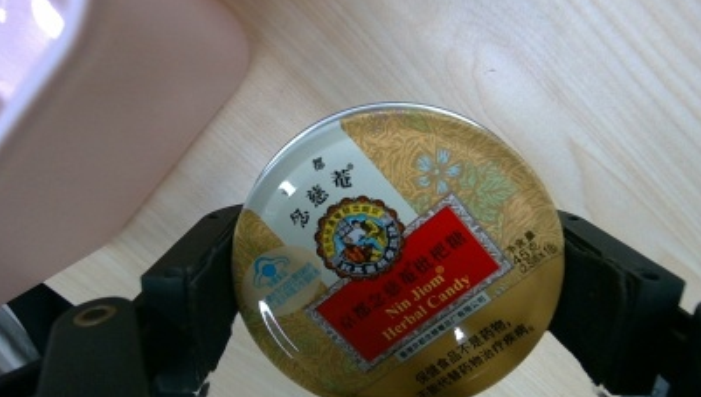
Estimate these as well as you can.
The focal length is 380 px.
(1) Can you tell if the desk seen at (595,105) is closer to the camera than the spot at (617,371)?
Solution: Nope
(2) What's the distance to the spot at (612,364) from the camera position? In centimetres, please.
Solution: 6.2
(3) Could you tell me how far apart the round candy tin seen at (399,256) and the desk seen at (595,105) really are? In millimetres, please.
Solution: 179
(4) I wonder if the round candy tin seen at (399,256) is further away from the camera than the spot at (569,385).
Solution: Nope
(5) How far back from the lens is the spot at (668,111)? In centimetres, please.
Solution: 19.2
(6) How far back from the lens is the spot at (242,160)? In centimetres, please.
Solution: 20.0
